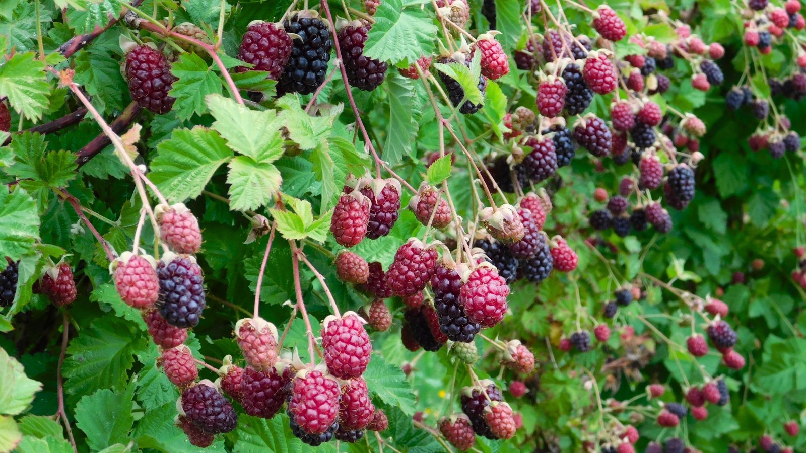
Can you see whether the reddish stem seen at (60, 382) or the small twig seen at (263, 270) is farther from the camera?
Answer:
the reddish stem
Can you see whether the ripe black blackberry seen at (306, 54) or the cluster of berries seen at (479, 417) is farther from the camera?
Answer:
the cluster of berries
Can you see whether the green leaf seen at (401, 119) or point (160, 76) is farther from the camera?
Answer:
the green leaf seen at (401, 119)
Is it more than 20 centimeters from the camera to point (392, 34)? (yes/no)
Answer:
yes
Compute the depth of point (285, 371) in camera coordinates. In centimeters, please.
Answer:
41 centimeters
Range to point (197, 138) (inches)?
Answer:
16 inches
